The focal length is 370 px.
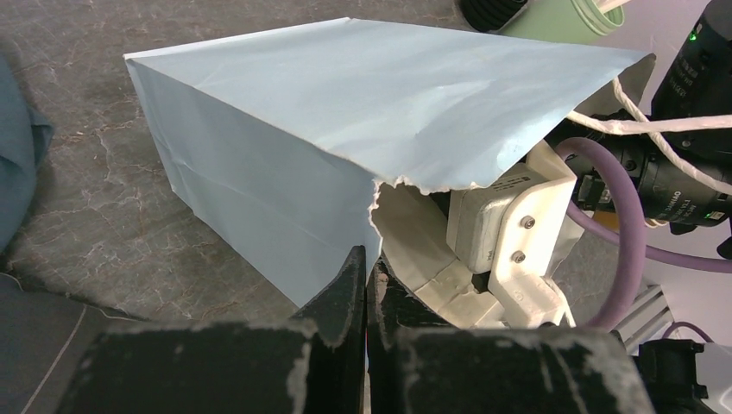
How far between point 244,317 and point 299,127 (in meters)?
0.22

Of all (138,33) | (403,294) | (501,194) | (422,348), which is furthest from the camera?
(138,33)

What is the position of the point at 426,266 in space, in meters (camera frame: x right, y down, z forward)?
(0.033, 0.036, 0.228)

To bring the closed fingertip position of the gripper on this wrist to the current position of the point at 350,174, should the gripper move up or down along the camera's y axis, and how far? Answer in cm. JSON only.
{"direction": "up", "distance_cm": 3.0}

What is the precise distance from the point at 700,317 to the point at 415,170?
82.2 centimetres

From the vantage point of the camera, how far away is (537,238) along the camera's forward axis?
0.526 ft

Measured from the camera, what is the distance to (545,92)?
0.499 feet

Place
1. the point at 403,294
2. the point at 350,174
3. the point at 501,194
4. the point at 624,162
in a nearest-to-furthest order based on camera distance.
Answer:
the point at 403,294
the point at 350,174
the point at 501,194
the point at 624,162

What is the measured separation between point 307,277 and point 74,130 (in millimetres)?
239

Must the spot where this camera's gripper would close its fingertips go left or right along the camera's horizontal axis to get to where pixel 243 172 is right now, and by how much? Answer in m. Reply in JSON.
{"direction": "left", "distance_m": 0.065}

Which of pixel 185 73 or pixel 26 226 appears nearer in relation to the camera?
pixel 185 73

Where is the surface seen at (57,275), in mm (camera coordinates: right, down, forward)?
(-222, 47, 261)

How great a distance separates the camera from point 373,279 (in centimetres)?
10.9

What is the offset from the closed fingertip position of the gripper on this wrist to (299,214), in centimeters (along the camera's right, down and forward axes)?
(-3.1, -1.6, 2.2)

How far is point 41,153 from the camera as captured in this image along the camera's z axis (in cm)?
27.2

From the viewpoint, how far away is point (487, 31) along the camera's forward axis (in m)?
0.62

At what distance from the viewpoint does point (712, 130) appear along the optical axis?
0.17 metres

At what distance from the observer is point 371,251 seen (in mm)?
135

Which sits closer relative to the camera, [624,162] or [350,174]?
[350,174]

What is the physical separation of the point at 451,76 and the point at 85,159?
284 millimetres

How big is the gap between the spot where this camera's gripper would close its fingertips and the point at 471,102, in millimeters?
76

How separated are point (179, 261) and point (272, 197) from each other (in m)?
0.17

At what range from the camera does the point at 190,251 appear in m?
0.31

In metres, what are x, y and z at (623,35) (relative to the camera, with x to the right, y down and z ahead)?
(0.467, -0.320, 0.685)

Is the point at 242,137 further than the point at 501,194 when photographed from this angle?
Yes

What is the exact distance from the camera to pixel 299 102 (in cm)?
16.8

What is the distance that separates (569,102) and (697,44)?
0.07m
